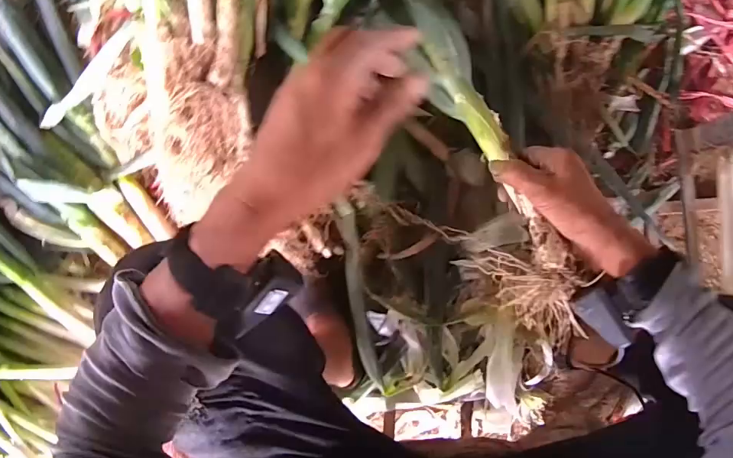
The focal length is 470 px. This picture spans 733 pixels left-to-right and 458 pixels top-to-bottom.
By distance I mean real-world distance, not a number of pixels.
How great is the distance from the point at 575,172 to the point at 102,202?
2.339 ft

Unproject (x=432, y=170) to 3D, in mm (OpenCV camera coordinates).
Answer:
(103, -90, 729)

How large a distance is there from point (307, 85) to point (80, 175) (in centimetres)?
65.6

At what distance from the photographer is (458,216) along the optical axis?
737 mm

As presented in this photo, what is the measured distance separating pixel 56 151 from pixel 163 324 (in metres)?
0.640

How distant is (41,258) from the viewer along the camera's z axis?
28.77 inches

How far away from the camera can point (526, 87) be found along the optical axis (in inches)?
27.43

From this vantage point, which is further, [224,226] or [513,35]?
[513,35]

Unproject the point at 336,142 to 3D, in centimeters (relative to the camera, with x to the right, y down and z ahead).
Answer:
(-1.8, -5.0, 27.2)

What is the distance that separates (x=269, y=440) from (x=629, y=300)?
34.1 cm

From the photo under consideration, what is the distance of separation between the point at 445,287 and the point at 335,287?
176 mm

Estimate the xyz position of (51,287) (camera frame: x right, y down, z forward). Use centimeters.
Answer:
(-57.1, 12.6, 71.2)

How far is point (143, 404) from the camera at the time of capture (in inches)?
10.77

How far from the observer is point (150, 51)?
1.849 feet

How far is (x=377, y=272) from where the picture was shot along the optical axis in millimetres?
725

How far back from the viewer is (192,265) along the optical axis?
0.891 feet

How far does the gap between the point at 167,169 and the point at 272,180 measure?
0.431m

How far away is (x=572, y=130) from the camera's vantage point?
27.14 inches

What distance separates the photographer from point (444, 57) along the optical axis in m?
0.527

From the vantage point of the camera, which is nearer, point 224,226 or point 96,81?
point 224,226
